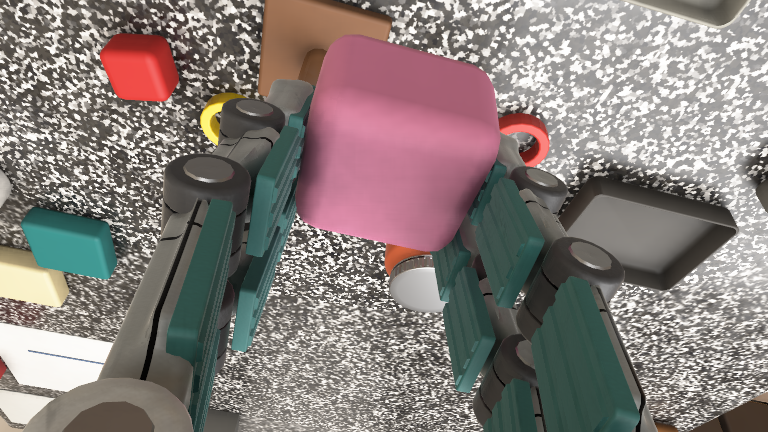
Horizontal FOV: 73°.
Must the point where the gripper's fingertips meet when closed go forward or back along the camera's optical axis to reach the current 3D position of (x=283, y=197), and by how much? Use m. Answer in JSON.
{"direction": "back", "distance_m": 0.029}

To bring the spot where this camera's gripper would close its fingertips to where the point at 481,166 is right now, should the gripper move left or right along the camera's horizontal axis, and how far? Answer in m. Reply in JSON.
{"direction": "right", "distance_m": 0.025}

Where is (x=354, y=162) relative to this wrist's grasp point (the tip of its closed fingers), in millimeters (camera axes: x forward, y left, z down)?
(-22, 6, -10)

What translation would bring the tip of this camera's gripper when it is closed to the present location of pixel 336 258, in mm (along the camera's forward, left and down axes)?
(502, 58, 56)

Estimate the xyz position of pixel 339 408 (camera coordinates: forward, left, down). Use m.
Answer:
(1.002, 0.086, 0.372)

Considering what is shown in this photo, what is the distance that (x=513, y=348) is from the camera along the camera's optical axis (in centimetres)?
11.6

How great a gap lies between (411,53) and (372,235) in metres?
0.050

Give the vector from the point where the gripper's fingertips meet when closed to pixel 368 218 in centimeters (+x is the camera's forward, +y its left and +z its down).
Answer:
(-0.8, 0.3, 0.3)

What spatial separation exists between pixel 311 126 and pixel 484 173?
1.73 inches

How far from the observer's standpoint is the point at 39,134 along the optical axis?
0.535m

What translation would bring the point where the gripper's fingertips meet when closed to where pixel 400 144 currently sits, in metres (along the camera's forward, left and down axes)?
(-0.027, -0.005, -0.014)

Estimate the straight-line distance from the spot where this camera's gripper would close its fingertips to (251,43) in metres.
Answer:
0.342

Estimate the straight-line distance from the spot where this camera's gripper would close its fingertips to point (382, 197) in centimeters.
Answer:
1.5

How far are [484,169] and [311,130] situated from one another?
0.142 ft

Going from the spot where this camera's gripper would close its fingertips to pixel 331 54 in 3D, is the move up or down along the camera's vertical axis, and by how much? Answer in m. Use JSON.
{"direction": "up", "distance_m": 0.038}

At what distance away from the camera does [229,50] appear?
446 millimetres

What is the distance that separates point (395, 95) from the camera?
122 millimetres

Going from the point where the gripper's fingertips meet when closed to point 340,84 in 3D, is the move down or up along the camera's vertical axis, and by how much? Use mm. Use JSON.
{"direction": "up", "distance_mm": 28}

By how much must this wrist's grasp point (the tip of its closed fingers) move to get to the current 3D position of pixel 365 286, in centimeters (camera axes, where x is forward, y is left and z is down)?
(54.3, 2.3, 9.7)

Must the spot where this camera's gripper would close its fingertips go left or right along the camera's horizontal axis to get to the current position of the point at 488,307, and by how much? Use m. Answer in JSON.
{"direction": "right", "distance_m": 0.028}
